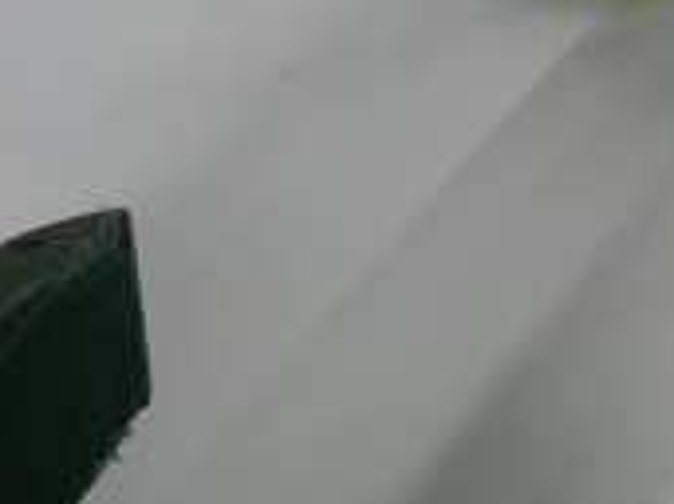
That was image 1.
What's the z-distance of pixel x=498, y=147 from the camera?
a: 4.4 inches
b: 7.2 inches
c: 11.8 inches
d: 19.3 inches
b
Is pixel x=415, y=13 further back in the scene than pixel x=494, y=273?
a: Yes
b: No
a
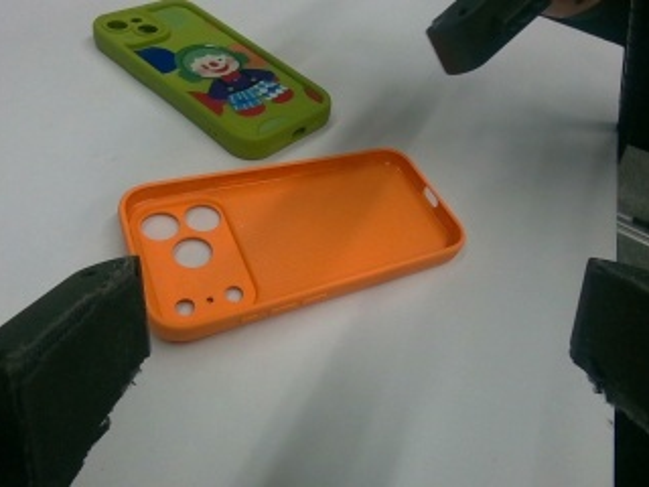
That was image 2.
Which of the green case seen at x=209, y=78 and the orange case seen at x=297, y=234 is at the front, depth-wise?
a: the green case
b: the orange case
b
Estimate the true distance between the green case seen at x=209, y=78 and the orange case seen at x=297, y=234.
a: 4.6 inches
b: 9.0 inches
a
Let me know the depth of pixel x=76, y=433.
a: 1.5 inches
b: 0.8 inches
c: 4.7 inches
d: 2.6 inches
d
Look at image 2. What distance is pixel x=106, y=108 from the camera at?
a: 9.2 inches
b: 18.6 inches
a
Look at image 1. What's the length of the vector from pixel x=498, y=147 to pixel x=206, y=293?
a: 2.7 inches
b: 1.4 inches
a
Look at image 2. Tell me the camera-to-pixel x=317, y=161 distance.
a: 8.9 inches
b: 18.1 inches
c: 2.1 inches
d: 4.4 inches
a
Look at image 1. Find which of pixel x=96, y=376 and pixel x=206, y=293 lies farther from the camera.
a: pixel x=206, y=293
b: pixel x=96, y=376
a
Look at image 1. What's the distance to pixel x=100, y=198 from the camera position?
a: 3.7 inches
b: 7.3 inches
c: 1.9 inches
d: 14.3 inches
b
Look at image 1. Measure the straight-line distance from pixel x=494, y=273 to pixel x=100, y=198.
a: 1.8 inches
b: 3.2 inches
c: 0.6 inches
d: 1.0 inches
b
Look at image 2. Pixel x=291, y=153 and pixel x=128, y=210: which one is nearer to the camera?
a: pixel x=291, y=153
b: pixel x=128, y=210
b
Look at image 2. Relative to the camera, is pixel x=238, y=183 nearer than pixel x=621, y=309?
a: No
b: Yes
a
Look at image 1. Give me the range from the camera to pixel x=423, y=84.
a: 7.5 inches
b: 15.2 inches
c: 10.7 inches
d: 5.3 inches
a
